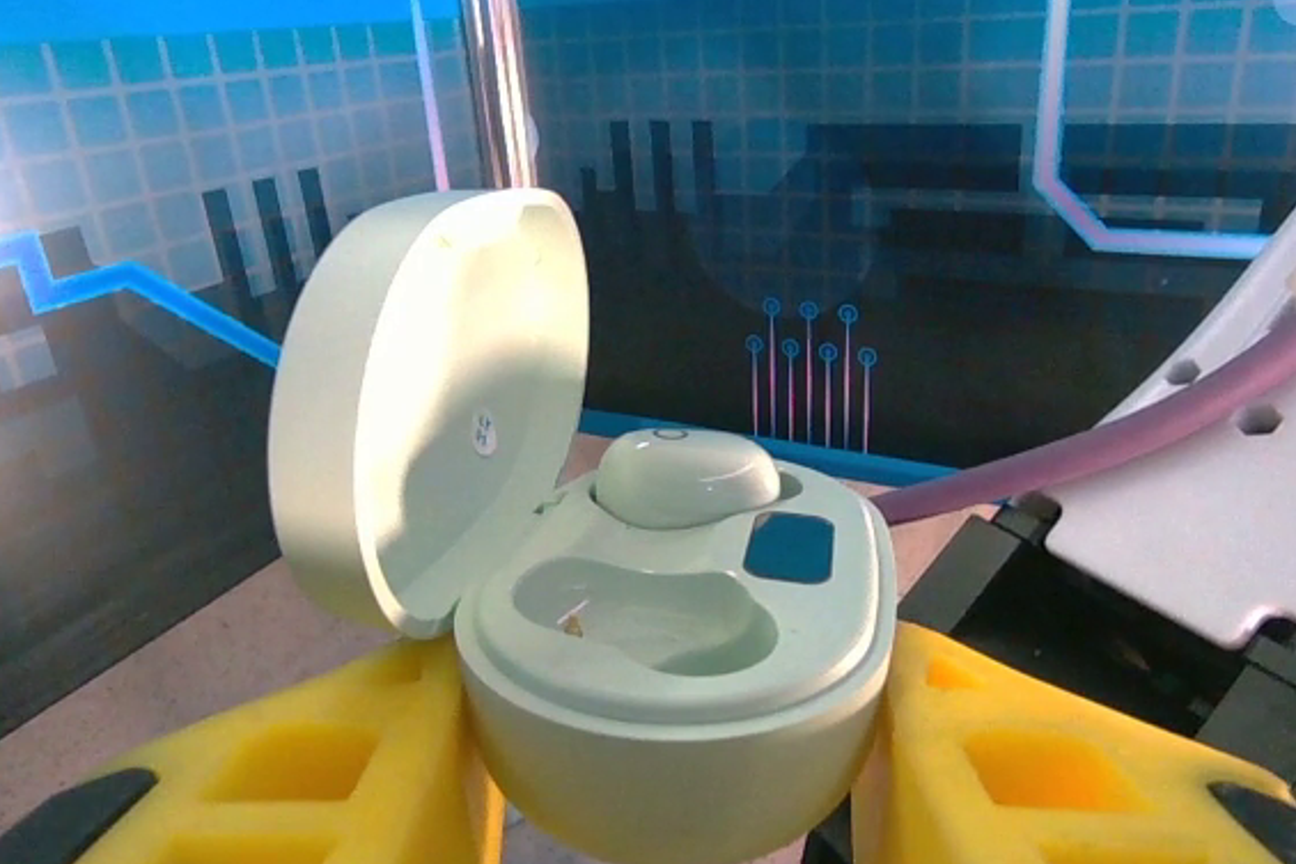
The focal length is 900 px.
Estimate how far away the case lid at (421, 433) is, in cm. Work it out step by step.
Physical size: about 4.4 cm
Edge pixels: (394, 627), (456, 194)
Size in the image = sqrt((456 - 394)^2 + (627 - 194)^2) = 437 px
Depth = focal length * physical size / size in the image = 900 * 4.4 / 437 = 9.1 cm
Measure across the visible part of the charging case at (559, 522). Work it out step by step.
Physical size: about 6.8 cm
Edge pixels: (313, 278), (840, 801)
Size in the image = sqrt((840 - 313)^2 + (801 - 278)^2) = 742 px
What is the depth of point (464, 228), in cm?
9.6
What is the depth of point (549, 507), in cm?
10.0
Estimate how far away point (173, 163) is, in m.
0.613
